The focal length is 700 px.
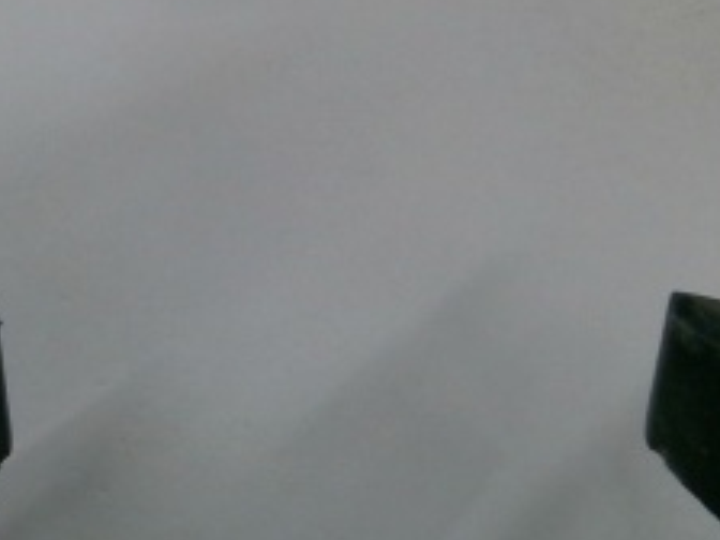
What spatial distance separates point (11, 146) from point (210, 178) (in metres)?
0.04

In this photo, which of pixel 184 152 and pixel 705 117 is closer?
pixel 184 152

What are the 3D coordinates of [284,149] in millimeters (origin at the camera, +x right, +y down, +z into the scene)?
(-17, -26, 149)

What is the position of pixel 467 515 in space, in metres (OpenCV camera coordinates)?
(0.017, 0.041, 0.119)

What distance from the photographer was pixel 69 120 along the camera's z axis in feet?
0.47

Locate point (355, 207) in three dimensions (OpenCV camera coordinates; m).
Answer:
(-0.001, -0.013, 0.145)

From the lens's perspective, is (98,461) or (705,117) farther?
(705,117)

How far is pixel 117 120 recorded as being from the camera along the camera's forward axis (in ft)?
0.48

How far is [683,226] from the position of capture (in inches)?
6.14

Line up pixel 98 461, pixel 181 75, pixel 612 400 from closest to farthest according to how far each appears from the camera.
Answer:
pixel 98 461 → pixel 612 400 → pixel 181 75

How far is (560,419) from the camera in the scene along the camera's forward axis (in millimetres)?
130

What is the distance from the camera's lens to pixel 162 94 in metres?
0.15

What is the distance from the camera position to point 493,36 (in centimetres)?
17.6

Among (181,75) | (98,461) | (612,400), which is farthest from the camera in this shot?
(181,75)

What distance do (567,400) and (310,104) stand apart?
8.1cm

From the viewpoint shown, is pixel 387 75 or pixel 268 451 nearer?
pixel 268 451

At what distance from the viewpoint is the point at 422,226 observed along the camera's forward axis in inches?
5.73

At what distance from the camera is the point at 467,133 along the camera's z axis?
0.523ft

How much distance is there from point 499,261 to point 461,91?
45 mm

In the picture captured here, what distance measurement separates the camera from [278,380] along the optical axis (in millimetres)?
124

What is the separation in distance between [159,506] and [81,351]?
0.103 feet

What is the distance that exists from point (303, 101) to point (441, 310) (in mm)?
57
